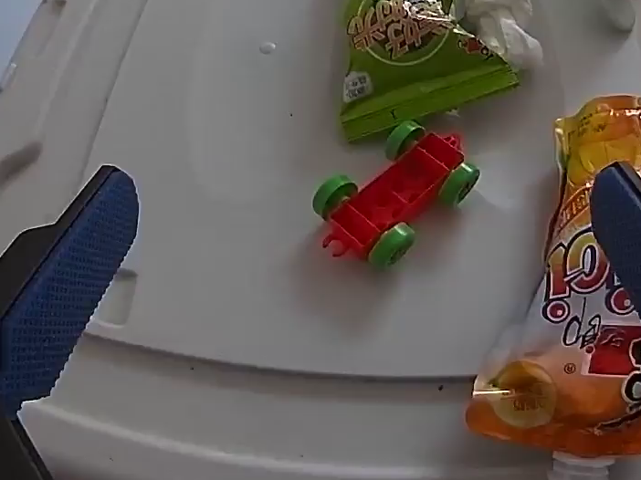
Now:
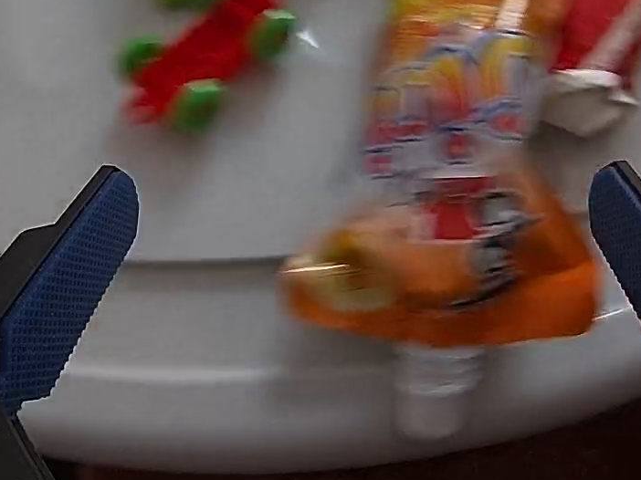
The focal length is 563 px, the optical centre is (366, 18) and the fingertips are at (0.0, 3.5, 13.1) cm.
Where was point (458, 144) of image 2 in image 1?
[621, 298]
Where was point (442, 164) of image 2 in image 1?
[608, 314]
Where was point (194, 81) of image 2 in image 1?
[389, 225]
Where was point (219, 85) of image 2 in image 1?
[408, 228]
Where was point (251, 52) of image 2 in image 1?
[439, 200]
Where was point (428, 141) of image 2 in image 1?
[598, 294]
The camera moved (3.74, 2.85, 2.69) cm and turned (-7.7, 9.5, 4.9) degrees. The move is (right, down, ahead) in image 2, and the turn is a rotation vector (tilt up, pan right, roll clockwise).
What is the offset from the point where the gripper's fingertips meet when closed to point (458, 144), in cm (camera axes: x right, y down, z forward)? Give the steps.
Match in image 1: (621, 298)
Lens distortion: too large to triangulate
Depth: about 14.4 cm
Right of the camera = (x - centre x) * depth / focal length = (458 - 366) * 14.4 / 563 = 2.4 cm
Down from the camera = (y - centre y) * depth / focal length = (144 - 18) * 14.4 / 563 = 3.2 cm
From the fingertips = (right, down, depth) - fingertips = (2.4, 3.2, 14.4) - (0.0, 3.5, 13.1) = (2.4, -0.3, 1.3) cm
Between the fingers? maybe
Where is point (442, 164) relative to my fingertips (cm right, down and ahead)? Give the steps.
Match in image 1: (608, 314)
Lens distortion: too large to triangulate
Depth: about 14.2 cm
Right of the camera = (x - centre x) * depth / focal length = (442 - 366) * 14.2 / 563 = 1.9 cm
Down from the camera = (y - centre y) * depth / focal length = (164 - 18) * 14.2 / 563 = 3.7 cm
From the fingertips = (right, down, depth) - fingertips = (1.9, 3.7, 14.2) - (0.0, 3.5, 13.1) = (1.9, 0.2, 1.1) cm
Between the fingers? maybe
